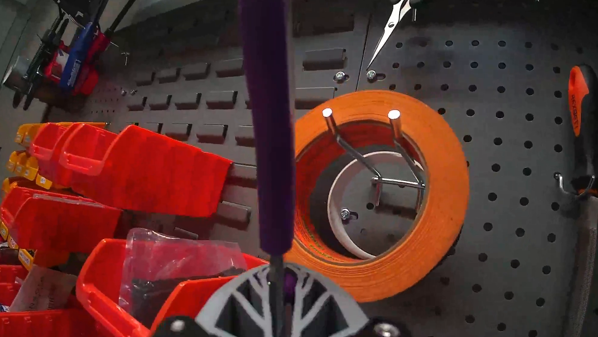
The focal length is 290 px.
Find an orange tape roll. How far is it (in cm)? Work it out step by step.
Location: (383, 276)
Edges: (371, 300), (387, 91)
Apparent size = √((387 − 371)² + (300 − 91)²) = 210 px
Physical size ≈ 11.0 cm
Depth = focal length × physical size / apparent size = 290 × 11.0 / 210 = 15.2 cm
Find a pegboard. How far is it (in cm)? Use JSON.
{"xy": [488, 56], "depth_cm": 25.0}
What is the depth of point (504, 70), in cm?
24.0
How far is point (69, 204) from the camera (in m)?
0.386
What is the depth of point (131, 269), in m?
0.227
